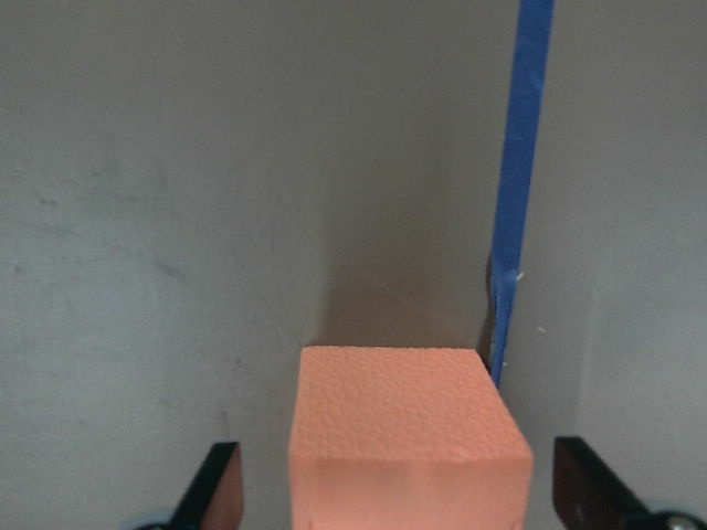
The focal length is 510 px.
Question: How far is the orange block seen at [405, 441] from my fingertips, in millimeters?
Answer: Roughly 35 millimeters.

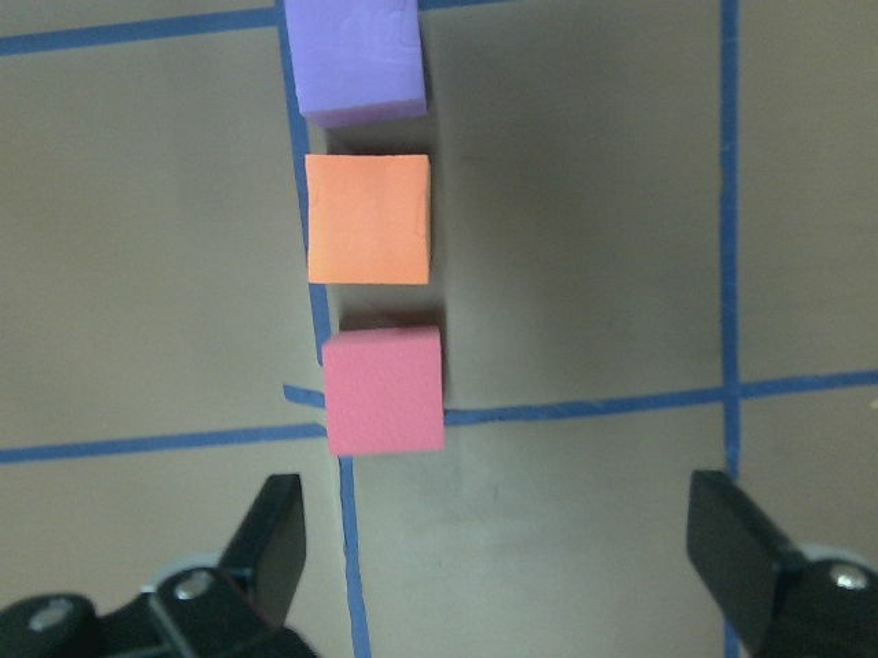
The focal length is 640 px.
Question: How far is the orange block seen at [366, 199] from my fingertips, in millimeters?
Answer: Roughly 186 millimeters.

